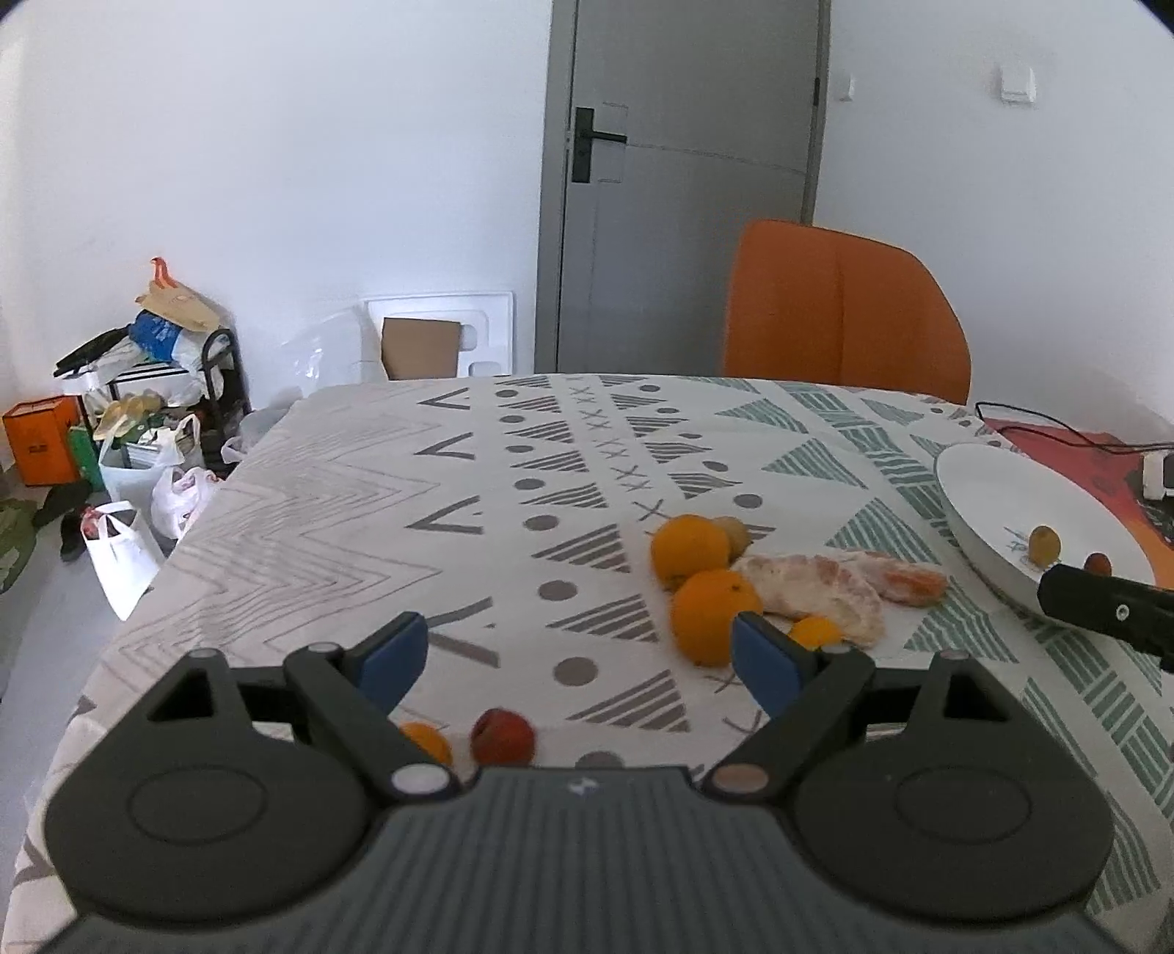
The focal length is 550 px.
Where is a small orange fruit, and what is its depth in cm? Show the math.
Location: (690, 544)
Opposite edges: (652, 563), (725, 531)
Size in pixels = √((725 − 652)² + (563 − 531)²) = 80 px
Physical size ≈ 3.8 cm
Distance = focal length × physical size / size in pixels = 550 × 3.8 / 80 = 26.1 cm
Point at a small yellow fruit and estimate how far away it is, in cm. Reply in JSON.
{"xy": [739, 538], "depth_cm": 27.6}
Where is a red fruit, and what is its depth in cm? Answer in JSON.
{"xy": [503, 737], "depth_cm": 17.1}
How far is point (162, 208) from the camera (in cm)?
118.8
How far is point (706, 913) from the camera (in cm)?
3.9
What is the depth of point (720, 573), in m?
0.229
